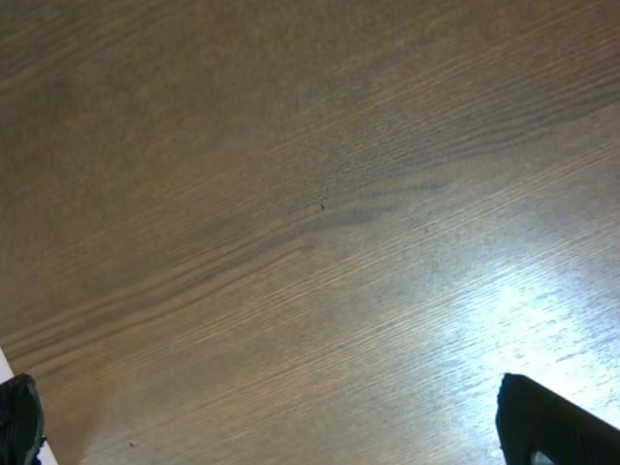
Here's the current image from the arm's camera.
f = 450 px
Of pixel (176, 108) and pixel (440, 431), which sits deeper in the scene?
a) pixel (440, 431)
b) pixel (176, 108)
a)
Of pixel (76, 78) and pixel (255, 438), which sits deeper in the scene?
a) pixel (76, 78)
b) pixel (255, 438)
b)
What's the distance to pixel (194, 44) from the camera position?
a) 6.2 inches
b) 3.6 inches
c) 2.1 inches
d) 10.8 inches
d)
How far is pixel (255, 438) from pixel (440, 431)?
a) 5.2 inches
b) 10.6 inches
a)
Give me the range from the camera to pixel (219, 285).
a) 11.7 inches
b) 23.2 inches
c) 3.0 inches
d) 5.9 inches
a)
